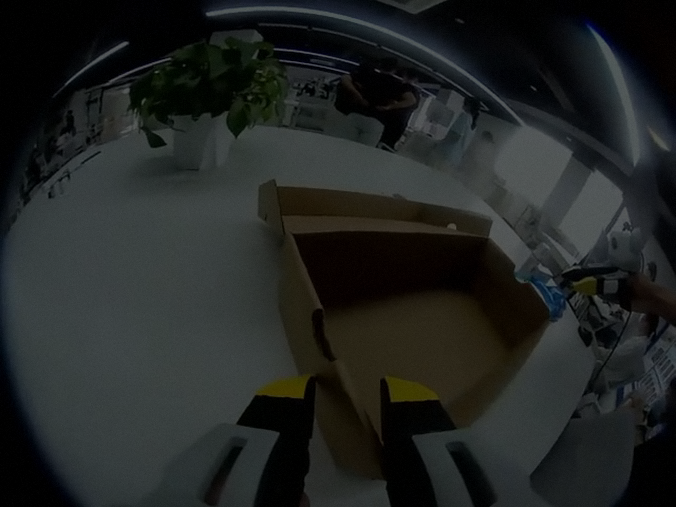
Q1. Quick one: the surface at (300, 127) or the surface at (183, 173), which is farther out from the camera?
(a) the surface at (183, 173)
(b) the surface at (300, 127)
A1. (b)

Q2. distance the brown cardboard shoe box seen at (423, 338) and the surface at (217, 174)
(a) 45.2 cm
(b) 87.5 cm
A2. (a)

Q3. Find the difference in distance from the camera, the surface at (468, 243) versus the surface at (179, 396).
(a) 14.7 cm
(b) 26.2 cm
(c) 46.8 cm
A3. (a)

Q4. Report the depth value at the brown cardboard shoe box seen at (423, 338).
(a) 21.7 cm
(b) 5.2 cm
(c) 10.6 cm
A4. (a)

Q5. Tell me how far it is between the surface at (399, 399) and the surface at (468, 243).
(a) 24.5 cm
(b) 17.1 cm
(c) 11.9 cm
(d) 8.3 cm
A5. (a)

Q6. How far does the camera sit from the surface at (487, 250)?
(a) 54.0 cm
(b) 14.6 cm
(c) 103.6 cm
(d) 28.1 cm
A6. (d)

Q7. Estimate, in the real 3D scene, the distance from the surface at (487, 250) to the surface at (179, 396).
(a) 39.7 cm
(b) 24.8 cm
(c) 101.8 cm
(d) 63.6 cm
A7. (a)

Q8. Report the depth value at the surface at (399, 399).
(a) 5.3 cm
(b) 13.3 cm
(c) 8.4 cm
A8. (c)

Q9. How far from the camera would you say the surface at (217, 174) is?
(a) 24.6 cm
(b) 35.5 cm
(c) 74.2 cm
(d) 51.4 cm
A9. (b)

